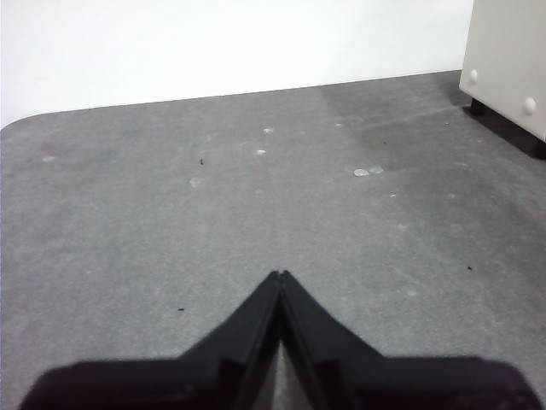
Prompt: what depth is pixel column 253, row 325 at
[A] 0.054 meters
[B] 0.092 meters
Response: B

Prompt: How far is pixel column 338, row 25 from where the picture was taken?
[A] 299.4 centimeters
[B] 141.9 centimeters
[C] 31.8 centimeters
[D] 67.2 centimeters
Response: D

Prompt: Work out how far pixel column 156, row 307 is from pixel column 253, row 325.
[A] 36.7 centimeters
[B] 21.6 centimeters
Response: B

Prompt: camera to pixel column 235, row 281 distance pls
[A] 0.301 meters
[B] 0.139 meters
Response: A

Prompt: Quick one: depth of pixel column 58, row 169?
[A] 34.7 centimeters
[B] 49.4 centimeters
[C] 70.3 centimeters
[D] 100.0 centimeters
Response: B

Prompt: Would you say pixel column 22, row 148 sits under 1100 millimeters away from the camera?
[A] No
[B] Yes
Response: B

